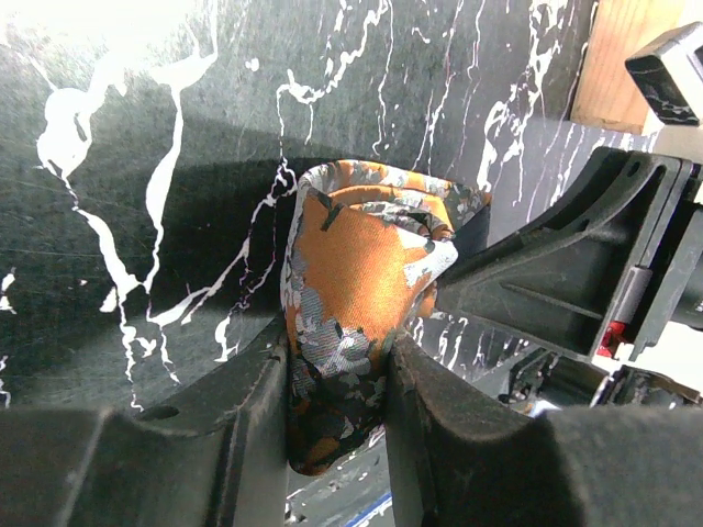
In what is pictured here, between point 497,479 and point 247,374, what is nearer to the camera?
point 497,479

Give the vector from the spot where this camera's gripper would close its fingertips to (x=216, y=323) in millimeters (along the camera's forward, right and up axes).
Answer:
(22, -44, -3)

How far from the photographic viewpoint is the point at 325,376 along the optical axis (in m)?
0.11

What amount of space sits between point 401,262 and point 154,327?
92 mm

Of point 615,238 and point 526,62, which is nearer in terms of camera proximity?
point 615,238

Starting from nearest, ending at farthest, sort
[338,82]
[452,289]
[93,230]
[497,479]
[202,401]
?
[497,479], [202,401], [93,230], [338,82], [452,289]

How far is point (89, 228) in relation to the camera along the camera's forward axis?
12.6cm

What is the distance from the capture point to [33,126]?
0.357 feet

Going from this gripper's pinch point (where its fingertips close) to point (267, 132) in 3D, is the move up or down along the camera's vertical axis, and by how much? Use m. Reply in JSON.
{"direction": "up", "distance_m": 0.063}

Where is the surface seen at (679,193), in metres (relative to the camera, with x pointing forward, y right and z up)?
(0.199, 0.137, 0.029)

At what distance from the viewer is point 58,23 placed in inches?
4.14

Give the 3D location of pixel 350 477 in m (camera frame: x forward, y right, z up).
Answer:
(0.299, 0.000, -0.135)

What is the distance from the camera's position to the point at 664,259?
20.6cm

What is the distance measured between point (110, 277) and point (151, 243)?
0.59 inches

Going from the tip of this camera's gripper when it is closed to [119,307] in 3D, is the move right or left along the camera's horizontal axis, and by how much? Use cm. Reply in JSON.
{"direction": "left", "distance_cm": 6.5}

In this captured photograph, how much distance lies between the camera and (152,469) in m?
0.04

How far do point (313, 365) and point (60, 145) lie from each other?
81mm

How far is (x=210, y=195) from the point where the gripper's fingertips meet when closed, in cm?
5.7

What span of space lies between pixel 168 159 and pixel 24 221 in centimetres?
4.0

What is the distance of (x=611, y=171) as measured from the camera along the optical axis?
24.3 cm

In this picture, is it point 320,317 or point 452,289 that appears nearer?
point 320,317

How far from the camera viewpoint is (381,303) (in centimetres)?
10.5

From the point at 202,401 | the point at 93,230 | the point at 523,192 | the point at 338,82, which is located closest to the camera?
the point at 202,401

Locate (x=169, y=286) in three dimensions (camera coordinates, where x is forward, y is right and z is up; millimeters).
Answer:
(151, -58, -7)

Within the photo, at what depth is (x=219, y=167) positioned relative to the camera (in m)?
0.15

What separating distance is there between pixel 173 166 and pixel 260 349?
64 millimetres
